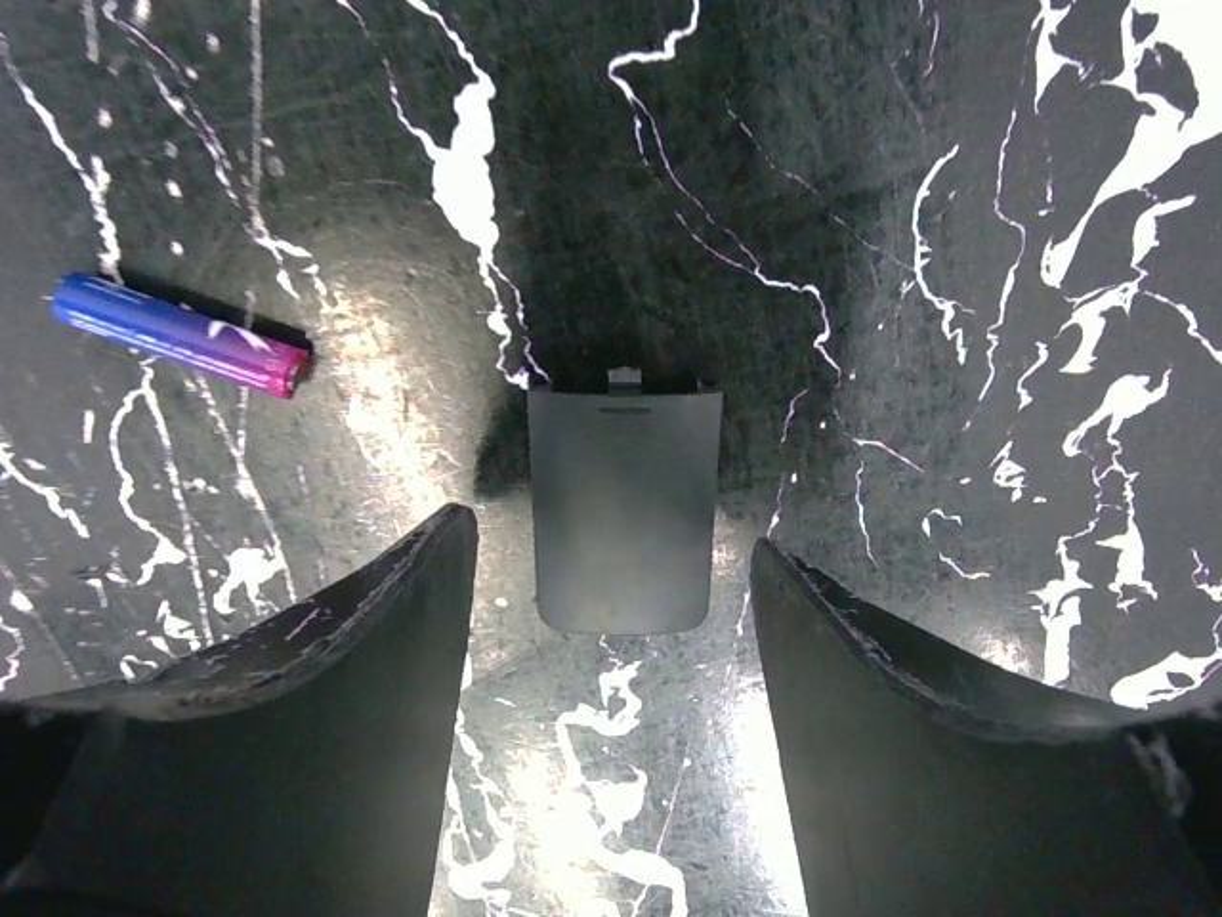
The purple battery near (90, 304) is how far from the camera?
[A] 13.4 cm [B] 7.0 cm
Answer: A
